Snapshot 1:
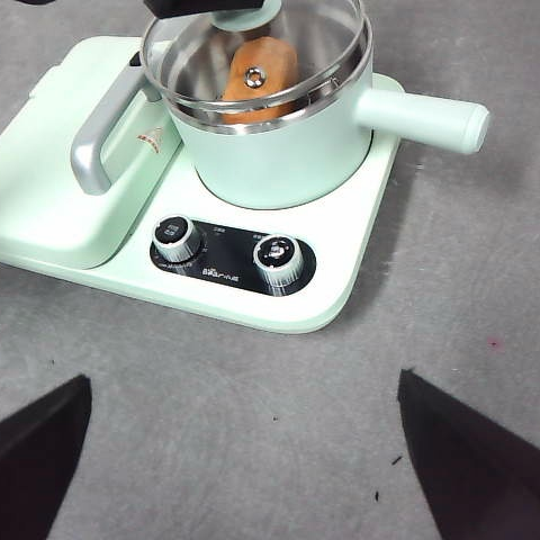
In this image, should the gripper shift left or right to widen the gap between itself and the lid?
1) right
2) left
1
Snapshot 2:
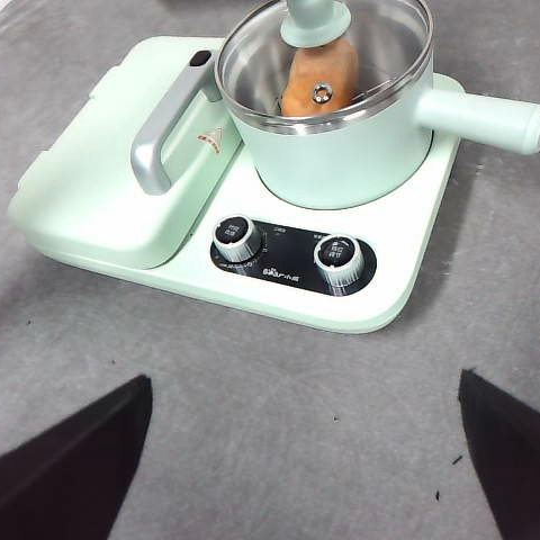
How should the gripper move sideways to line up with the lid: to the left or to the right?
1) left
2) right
2
